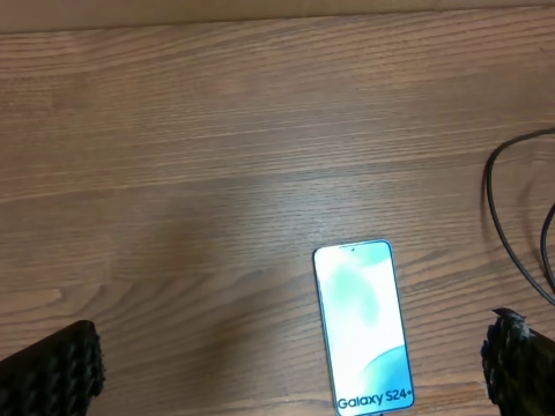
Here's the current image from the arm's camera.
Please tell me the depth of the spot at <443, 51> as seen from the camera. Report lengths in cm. The spot at <443, 51> sits 39.6 cm from the camera.
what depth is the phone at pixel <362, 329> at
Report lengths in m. Measured from the camera, the phone at pixel <362, 329> is 0.350 m away.
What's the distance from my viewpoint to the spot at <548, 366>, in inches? The estimated depth of the spot at <548, 366> from the camera is 3.0 in.
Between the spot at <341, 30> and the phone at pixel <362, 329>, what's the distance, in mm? Measured in 3D, the distance from the spot at <341, 30> to the phone at pixel <362, 329> is 303 mm.
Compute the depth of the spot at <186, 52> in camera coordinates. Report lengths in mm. From the viewpoint of this photo, the spot at <186, 52> is 380 mm away.
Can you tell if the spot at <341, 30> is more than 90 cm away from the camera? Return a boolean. false
